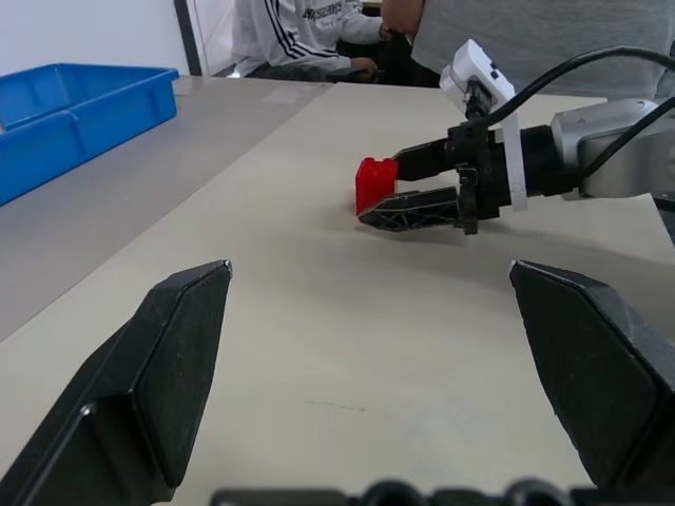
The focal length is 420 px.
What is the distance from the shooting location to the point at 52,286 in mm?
294

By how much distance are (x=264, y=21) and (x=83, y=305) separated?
3.997ft

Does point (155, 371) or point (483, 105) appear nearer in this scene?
point (155, 371)

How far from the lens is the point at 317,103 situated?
23.87 inches

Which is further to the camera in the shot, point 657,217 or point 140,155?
point 140,155

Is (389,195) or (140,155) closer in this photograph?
(389,195)

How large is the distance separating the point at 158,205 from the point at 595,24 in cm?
68.1

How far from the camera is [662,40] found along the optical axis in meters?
0.623

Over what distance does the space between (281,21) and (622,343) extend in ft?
4.568

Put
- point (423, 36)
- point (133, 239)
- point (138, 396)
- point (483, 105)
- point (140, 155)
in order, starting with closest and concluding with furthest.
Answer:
point (138, 396)
point (483, 105)
point (133, 239)
point (140, 155)
point (423, 36)

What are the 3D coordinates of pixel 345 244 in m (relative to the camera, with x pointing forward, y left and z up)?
(0.314, -0.007, 0.008)

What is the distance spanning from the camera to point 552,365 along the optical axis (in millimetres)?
84

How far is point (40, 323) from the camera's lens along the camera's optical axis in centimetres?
26.5

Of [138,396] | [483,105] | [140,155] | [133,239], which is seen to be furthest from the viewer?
[140,155]

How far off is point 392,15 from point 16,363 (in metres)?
0.826

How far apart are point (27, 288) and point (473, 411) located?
30.6 cm

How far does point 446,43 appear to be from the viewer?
74.6cm

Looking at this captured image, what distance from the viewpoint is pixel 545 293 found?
0.087 m

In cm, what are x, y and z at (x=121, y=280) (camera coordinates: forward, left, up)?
(29.6, 15.2, -1.9)

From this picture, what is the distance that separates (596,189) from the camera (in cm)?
26.8

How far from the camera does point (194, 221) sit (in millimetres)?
354

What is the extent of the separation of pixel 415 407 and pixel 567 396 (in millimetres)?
133

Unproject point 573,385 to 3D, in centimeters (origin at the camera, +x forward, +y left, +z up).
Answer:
(7.6, -4.4, -2.4)
